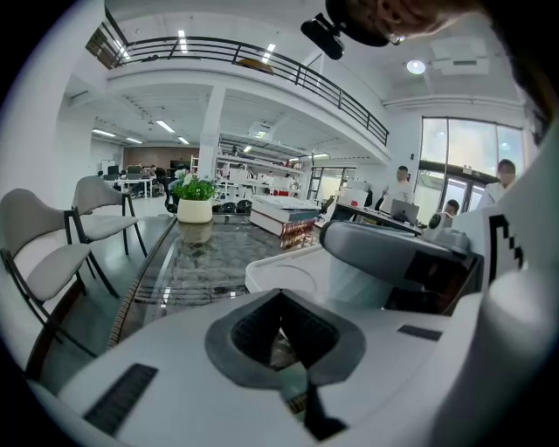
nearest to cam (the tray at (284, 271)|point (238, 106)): the tray at (284, 271)
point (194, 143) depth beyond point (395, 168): 1.4 metres
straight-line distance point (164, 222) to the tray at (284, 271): 2.5 metres
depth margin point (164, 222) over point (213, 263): 1.6 metres
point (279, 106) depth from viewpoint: 2.1 metres
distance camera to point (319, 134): 3.5 metres
